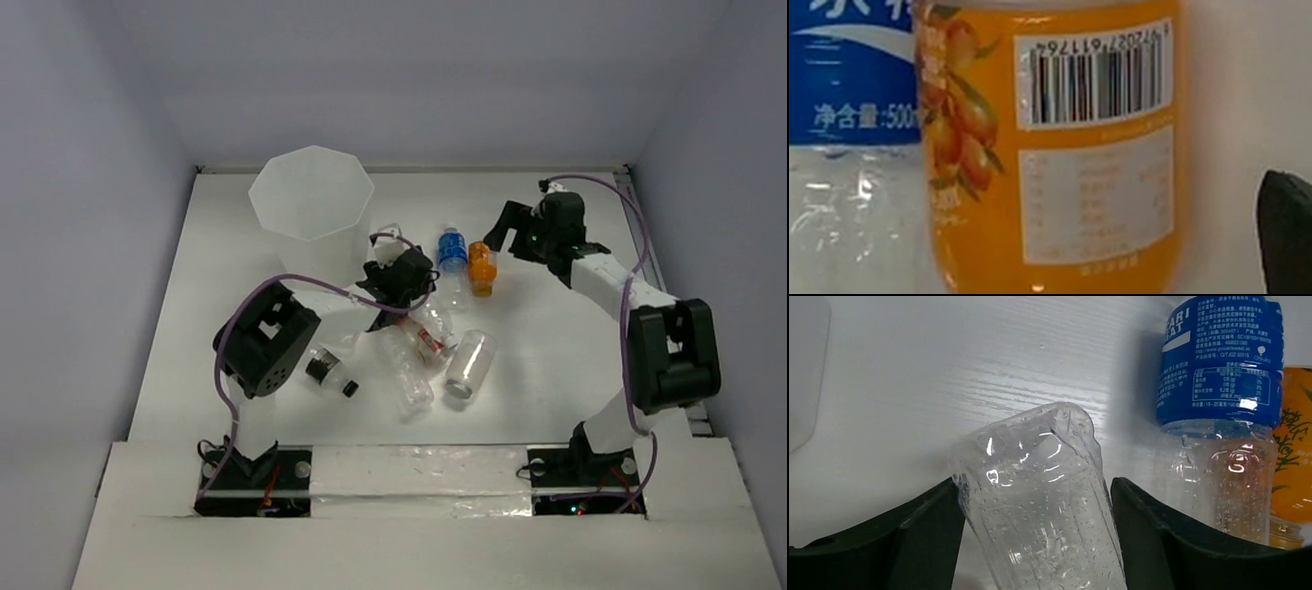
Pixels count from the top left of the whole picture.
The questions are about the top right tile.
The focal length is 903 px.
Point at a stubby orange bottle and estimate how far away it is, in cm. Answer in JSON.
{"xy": [1056, 167], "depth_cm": 18.7}
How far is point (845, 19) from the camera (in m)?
0.220
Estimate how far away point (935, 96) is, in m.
0.197
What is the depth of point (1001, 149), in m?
0.188
